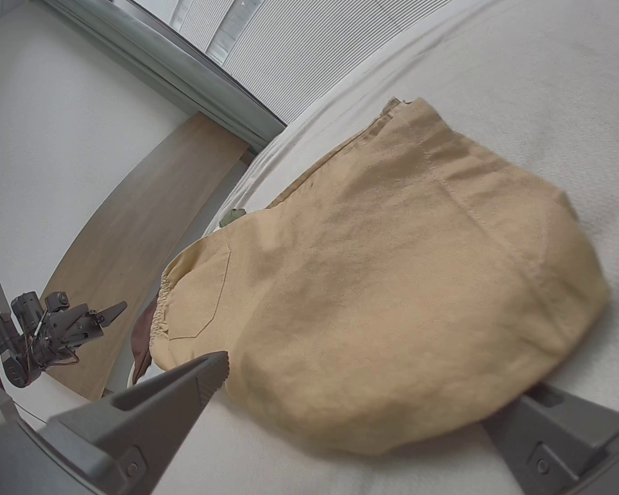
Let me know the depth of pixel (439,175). Around 10.2 centimetres.
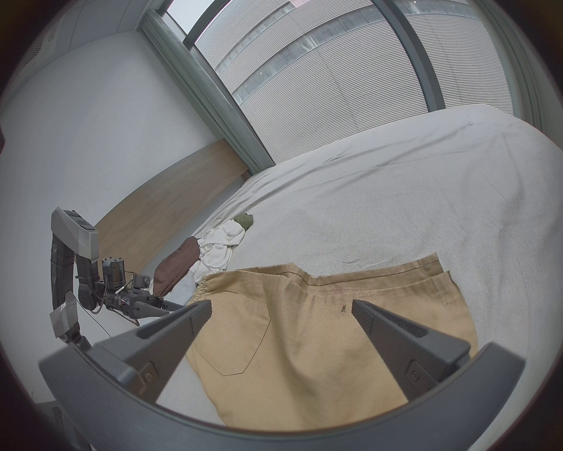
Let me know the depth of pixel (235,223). Around 53.6 centimetres.
